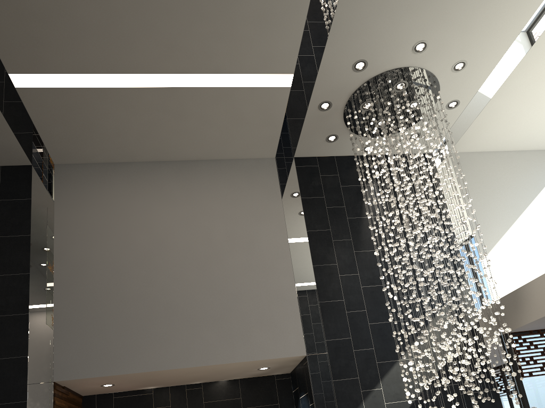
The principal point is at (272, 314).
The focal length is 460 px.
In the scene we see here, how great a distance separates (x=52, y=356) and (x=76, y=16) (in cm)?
376

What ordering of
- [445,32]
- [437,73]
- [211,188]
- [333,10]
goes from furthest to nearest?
1. [211,188]
2. [437,73]
3. [445,32]
4. [333,10]

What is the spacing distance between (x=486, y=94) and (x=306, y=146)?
2.57m

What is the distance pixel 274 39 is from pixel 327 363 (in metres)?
3.93

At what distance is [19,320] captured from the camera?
5.81 m

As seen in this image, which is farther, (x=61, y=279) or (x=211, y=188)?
(x=211, y=188)

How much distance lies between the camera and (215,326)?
20.1ft

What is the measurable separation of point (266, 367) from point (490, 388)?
314 cm

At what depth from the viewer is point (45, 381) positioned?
563cm

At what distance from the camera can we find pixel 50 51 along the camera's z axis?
4838mm

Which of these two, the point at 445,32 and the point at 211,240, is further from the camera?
the point at 211,240

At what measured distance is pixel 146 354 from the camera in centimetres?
590

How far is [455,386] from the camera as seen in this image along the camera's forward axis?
633 centimetres

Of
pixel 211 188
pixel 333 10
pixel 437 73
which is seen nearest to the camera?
pixel 333 10

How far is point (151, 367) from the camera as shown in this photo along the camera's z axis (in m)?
5.85

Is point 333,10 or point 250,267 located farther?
point 250,267

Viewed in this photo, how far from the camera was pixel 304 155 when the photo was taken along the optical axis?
7.13 meters

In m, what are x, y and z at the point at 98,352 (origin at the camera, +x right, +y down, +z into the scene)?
(-2.21, 0.49, 5.82)

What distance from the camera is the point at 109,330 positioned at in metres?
5.92

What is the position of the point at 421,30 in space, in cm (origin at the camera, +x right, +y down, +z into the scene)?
(169, -322, 520)

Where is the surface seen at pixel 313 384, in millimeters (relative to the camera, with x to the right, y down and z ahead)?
(538, 932, 6069)

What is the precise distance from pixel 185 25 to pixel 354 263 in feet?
12.0

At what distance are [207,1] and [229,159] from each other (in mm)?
2538
